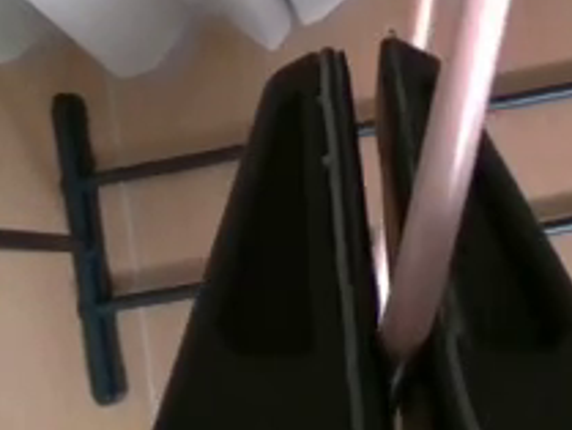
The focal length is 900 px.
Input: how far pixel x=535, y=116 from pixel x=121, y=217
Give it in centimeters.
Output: I'd say 54.7 centimeters.
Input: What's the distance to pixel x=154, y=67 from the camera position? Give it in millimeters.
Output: That's 1182 millimeters.
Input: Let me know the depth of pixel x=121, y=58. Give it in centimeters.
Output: I'd say 106.2 centimeters.
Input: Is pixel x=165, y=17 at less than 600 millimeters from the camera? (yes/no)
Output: no
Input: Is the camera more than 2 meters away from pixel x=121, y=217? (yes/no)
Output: no
